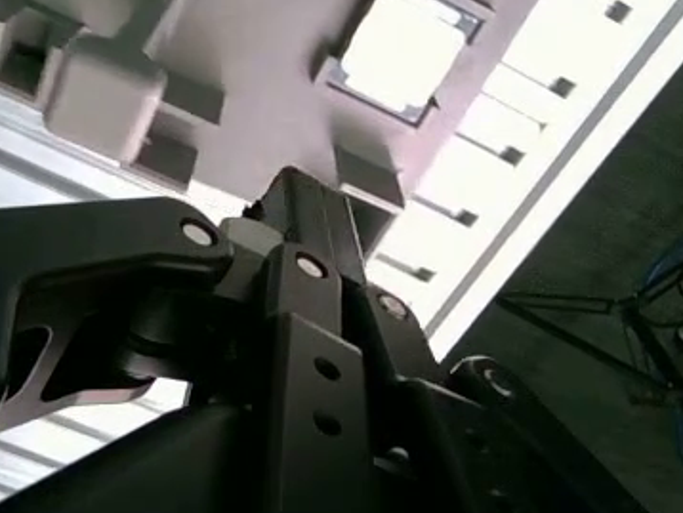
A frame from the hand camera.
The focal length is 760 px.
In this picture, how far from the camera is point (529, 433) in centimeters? About 11.5 centimeters.
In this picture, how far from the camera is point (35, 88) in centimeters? About 31.4 centimeters.
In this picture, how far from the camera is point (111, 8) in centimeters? About 33.0 centimeters.
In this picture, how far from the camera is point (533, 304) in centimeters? About 141.8 centimeters.
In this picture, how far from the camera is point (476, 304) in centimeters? About 43.4 centimeters.
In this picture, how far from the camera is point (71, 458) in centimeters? About 47.9 centimeters.
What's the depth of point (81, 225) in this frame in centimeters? Approximately 10.2 centimeters.
